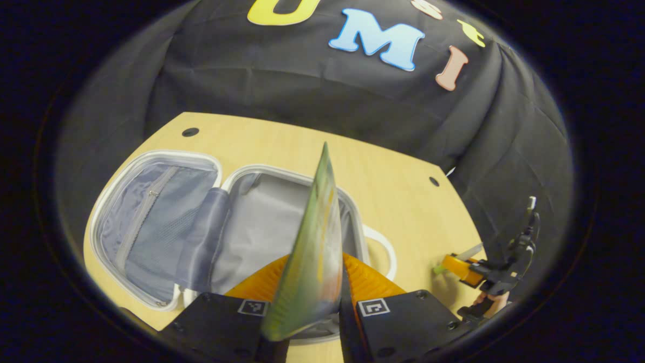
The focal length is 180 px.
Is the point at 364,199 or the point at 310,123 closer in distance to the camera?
the point at 364,199

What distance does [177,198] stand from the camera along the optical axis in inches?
8.50

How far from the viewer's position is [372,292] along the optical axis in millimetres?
73

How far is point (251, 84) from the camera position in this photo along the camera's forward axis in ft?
2.02

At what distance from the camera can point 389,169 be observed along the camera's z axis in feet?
1.92

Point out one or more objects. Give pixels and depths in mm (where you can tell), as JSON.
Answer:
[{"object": "white suitcase", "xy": [158, 226]}, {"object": "flat green tube", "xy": [318, 237]}, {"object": "wooden table", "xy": [397, 199], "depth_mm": 466}]

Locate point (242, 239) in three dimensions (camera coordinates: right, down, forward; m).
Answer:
(-0.131, 0.108, 0.248)

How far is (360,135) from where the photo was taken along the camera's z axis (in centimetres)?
78.2

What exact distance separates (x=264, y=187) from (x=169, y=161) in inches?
8.62

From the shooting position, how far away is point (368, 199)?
1.414ft

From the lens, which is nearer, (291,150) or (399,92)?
(291,150)

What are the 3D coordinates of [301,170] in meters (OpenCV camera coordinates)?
(-0.053, -0.031, 0.440)

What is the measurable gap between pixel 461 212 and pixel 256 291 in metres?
0.78

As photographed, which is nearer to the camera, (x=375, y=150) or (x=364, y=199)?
(x=364, y=199)

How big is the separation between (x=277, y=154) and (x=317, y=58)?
0.51 metres

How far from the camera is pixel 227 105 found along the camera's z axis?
26.61 inches

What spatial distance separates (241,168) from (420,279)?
45.3 centimetres

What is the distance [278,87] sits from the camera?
63.4 centimetres
